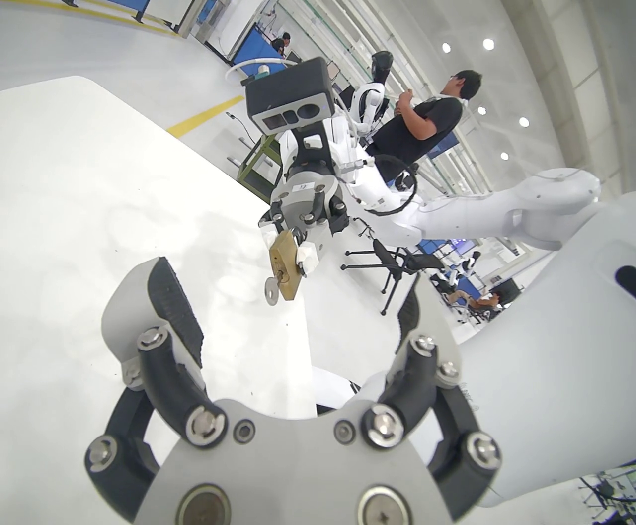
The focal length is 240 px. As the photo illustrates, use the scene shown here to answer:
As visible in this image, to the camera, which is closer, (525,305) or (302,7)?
(525,305)

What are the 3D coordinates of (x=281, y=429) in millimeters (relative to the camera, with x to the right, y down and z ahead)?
(-4, 39, 56)

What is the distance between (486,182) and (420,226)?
6.17 meters

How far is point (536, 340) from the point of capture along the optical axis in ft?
0.92

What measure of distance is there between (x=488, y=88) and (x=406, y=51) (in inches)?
62.61

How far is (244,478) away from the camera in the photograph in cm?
4.8

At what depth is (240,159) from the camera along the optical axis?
232.6cm

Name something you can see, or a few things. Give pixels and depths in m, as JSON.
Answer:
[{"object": "brass padlock", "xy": [284, 266], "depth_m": 0.167}, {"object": "small silver round-headed key", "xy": [272, 291], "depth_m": 0.171}]

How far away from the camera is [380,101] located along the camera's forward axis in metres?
2.05

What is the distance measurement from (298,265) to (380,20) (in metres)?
5.77

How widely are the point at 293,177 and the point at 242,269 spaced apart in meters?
0.23

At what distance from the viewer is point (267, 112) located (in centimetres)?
18.2

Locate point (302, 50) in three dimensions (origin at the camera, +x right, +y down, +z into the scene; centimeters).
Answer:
(3.4, -414.9, 439.9)

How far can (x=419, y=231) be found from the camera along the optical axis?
1.784 ft

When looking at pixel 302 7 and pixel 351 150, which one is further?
pixel 302 7

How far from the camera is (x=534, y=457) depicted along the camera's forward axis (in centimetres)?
24.8

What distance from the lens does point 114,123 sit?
1.373 ft

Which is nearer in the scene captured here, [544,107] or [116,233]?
[116,233]
